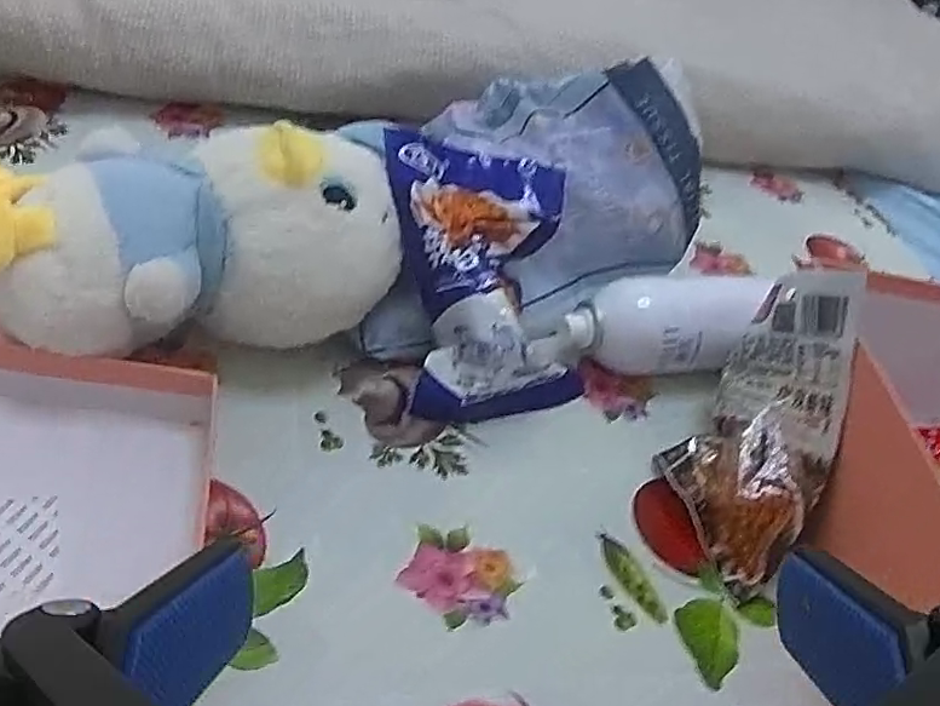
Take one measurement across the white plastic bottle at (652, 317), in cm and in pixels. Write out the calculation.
Physical size ≈ 5.8 cm
Endpoints: (652, 276), (652, 374)
Apparent size = 374 − 276 = 98 px
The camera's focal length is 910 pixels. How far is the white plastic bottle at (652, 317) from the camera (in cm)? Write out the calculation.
Distance from the camera = focal length × physical size / apparent size = 910 × 5.8 / 98 = 53.9 cm
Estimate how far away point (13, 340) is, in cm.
38.4
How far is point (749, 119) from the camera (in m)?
0.77
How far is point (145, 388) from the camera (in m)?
0.41
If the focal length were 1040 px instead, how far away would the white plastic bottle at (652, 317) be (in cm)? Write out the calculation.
Distance from the camera = focal length × physical size / apparent size = 1040 × 5.8 / 98 = 61.6 cm
